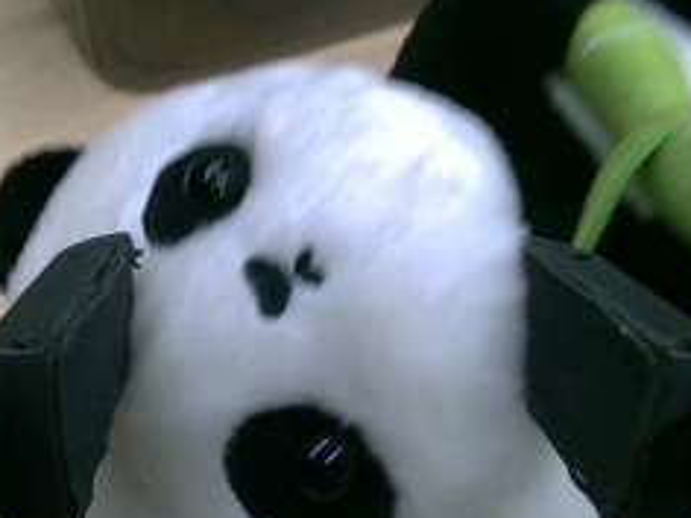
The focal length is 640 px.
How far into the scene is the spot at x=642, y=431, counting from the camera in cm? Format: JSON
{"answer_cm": 7.1}
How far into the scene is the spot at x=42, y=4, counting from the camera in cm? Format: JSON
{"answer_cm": 26.8}
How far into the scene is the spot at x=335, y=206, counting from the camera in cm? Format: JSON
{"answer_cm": 9.6}
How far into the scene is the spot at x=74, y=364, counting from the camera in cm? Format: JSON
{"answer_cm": 6.9}
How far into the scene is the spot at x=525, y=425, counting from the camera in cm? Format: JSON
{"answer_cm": 9.7}
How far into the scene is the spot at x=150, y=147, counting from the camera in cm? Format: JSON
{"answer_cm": 11.6}
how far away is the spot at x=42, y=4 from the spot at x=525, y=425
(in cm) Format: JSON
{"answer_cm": 27.3}
